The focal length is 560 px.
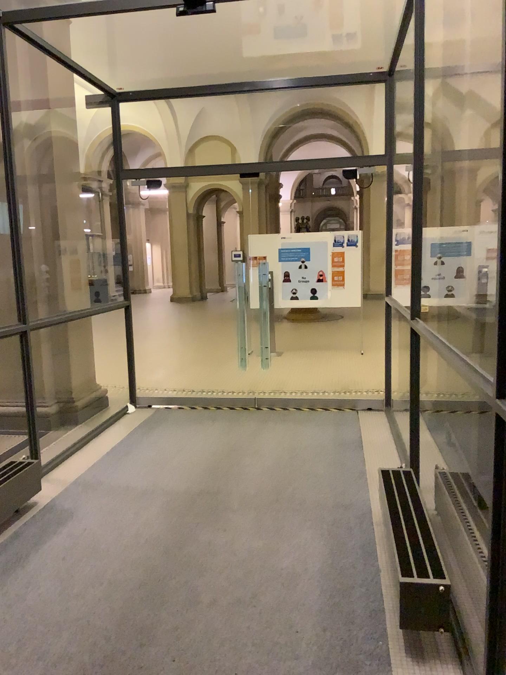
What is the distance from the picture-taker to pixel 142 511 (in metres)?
3.50

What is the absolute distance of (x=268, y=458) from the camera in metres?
4.35

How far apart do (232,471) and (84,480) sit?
1056 mm

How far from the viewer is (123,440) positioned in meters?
4.80

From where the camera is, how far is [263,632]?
236 cm

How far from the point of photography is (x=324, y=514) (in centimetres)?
340

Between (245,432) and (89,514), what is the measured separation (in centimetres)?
176

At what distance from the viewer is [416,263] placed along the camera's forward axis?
3596mm

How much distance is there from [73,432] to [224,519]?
2.08 m

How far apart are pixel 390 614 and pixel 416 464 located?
78cm

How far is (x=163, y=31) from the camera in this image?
13.6 ft

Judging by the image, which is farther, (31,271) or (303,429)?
(303,429)

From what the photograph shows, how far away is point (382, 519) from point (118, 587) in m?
1.33

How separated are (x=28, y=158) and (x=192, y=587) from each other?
126 inches

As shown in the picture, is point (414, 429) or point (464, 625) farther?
point (414, 429)

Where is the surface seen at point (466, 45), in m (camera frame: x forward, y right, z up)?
(4.49, 1.72, 2.29)

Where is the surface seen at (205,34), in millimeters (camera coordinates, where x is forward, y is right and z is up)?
(4258, -353, 2250)

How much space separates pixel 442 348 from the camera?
7.71ft

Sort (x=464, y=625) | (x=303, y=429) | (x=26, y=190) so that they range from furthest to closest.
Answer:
(x=303, y=429), (x=26, y=190), (x=464, y=625)

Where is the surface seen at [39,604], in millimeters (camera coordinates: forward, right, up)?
(2604, -988, -1273)

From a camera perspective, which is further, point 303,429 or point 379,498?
point 303,429

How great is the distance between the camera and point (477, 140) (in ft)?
14.9

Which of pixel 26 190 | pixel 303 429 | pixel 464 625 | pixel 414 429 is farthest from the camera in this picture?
pixel 303 429
